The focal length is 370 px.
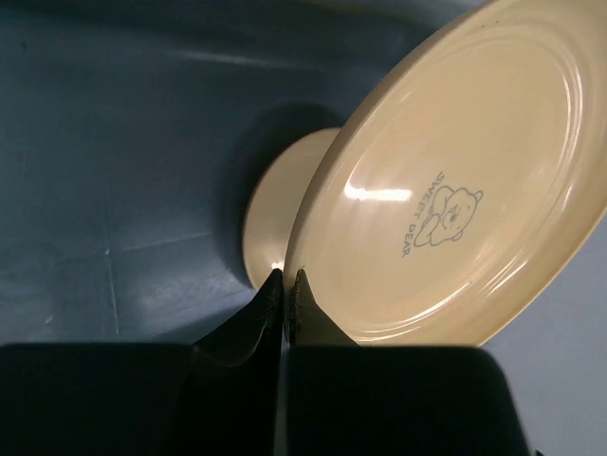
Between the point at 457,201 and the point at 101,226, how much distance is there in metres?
0.250

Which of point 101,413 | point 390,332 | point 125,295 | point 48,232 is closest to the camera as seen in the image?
point 101,413

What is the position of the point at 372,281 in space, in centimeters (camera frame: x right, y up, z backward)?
(3.3, -2.4, -18.1)

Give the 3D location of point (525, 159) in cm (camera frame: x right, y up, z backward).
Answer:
(11.2, 3.6, -18.6)

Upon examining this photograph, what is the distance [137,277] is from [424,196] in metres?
0.249

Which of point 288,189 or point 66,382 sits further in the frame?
point 288,189

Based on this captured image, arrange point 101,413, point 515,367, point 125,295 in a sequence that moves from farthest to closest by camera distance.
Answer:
1. point 515,367
2. point 125,295
3. point 101,413

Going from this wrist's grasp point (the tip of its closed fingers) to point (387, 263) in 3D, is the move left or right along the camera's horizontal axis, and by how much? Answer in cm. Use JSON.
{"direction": "right", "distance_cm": 4.6}

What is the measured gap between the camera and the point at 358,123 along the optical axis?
113 mm

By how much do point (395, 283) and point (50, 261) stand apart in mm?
241

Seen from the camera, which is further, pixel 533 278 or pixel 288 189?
pixel 288 189

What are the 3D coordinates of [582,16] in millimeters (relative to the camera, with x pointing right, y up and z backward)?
(104, 80, -138)

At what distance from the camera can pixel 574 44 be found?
14.8 centimetres

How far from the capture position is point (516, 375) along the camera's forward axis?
0.745 meters

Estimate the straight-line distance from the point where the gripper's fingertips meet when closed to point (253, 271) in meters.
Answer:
0.221

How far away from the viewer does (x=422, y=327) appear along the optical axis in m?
0.221

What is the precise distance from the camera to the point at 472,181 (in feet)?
0.581

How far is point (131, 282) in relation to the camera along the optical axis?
310 mm

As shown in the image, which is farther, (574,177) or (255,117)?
(255,117)

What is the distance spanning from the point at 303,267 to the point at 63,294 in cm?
23.0

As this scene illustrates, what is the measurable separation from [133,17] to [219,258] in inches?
8.15

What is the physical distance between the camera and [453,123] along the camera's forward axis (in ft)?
0.489

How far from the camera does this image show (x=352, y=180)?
0.138m

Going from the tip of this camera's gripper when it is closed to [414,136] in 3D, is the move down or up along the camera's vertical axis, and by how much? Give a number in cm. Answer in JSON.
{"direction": "up", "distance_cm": 5.3}

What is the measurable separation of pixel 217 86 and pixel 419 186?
8.53 inches

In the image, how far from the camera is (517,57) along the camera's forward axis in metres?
0.143

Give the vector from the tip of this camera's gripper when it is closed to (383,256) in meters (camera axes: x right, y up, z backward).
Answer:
(0.044, 0.005, -0.026)
